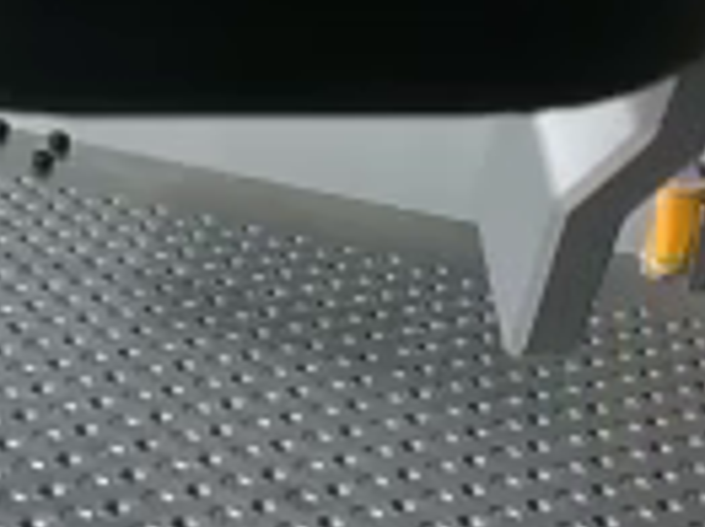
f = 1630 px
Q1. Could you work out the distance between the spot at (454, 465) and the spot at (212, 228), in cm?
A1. 19.1

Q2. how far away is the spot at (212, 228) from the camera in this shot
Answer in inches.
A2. 26.8

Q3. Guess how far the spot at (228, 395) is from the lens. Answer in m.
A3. 0.546

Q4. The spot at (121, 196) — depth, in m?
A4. 0.697

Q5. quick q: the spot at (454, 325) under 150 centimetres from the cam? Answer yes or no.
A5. Yes.

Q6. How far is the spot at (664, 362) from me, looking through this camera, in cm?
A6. 64.3

